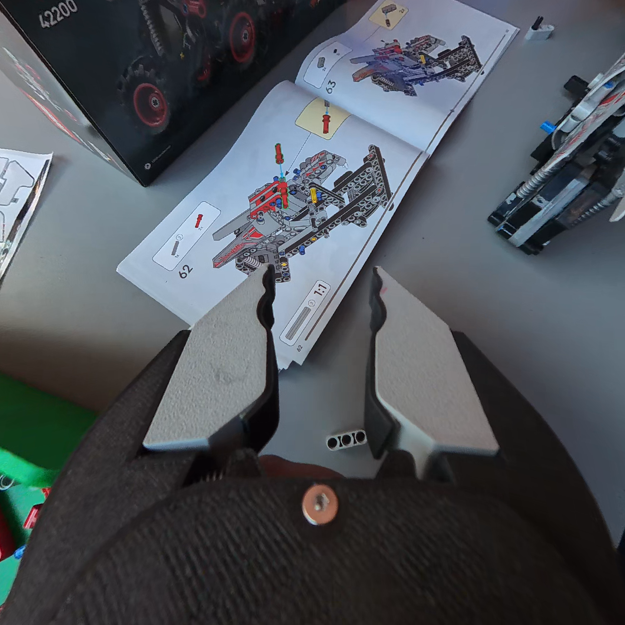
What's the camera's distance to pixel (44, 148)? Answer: Somewhere near 8.7 in.
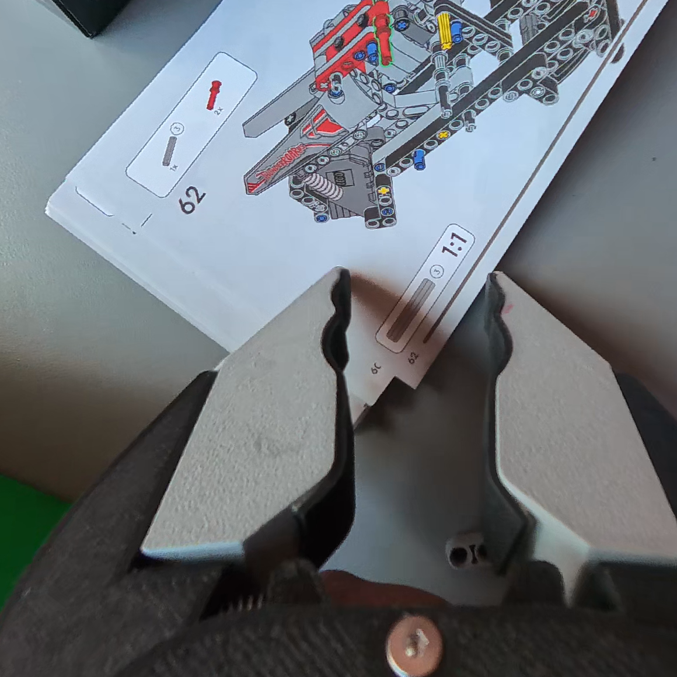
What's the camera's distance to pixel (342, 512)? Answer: Somewhere near 3.1 in.
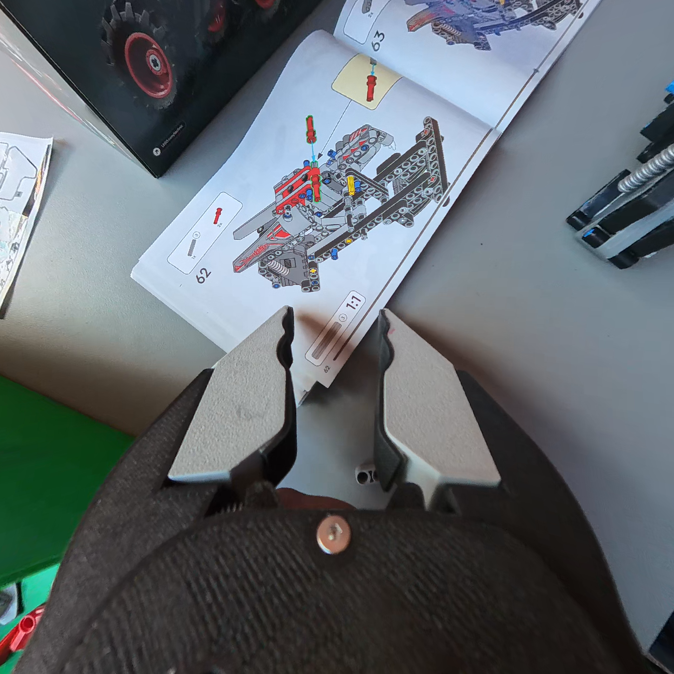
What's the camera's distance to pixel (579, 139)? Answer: Somewhere near 7.0 in.
